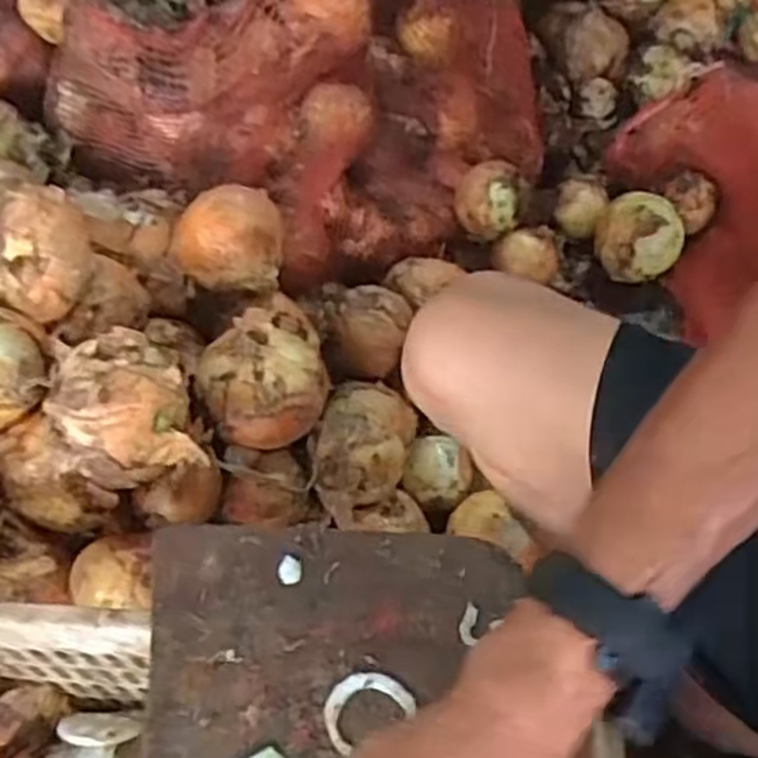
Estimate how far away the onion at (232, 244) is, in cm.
76.6
